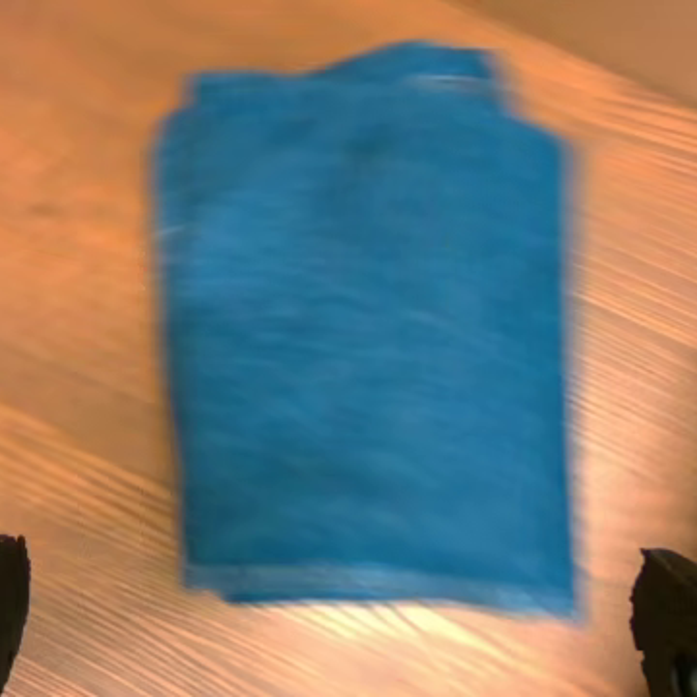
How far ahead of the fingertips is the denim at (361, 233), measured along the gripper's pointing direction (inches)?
It's 11.6 inches.
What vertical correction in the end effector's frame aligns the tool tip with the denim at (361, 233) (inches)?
The gripper should go 1.2 inches down.
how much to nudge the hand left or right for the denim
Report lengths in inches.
Probably 0.7 inches to the right.
